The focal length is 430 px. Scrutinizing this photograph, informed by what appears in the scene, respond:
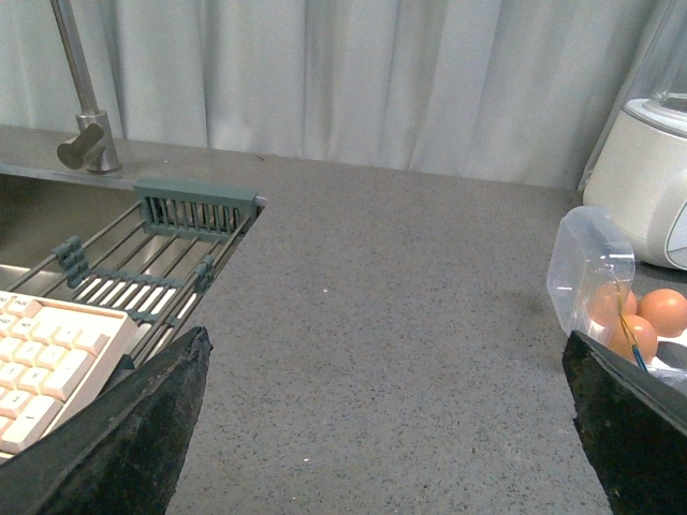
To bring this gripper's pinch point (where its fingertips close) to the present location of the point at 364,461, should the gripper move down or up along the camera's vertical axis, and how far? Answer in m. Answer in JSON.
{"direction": "down", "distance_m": 0.116}

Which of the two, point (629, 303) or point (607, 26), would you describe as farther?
point (607, 26)

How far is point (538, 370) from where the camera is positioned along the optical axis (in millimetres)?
372

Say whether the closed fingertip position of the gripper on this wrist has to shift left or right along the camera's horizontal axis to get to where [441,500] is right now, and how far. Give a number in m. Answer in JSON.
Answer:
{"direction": "right", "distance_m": 0.052}

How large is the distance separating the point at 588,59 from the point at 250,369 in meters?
0.620

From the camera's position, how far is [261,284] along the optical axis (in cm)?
45.8

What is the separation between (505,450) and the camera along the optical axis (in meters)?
0.303

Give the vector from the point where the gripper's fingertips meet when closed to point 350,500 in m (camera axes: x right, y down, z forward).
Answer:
(-0.006, 0.130, 0.165)

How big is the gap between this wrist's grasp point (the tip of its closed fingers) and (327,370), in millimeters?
267

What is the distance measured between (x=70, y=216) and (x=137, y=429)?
2.480 ft

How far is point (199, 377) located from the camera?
93mm

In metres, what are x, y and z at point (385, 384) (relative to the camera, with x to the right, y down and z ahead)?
(0.035, 0.098, 0.349)

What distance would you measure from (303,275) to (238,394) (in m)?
0.171

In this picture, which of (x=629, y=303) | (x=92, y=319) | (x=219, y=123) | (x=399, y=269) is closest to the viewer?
(x=92, y=319)

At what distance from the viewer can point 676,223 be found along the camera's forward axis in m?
0.473

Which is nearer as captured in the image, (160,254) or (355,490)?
(355,490)

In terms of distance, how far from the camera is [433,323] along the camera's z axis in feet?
1.365

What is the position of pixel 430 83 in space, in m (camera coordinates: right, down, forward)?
(0.134, -0.275, 0.648)

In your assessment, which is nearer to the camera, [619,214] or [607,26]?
[619,214]

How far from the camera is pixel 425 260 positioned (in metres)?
0.513

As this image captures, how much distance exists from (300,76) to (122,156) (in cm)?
33.6

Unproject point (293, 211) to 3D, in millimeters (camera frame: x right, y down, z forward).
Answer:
(-69, -73, 600)

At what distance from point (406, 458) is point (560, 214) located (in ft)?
1.604

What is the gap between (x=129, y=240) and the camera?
629mm

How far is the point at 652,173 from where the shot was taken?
0.486 m

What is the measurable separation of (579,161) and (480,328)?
428mm

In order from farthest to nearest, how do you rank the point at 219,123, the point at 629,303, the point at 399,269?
the point at 219,123
the point at 399,269
the point at 629,303
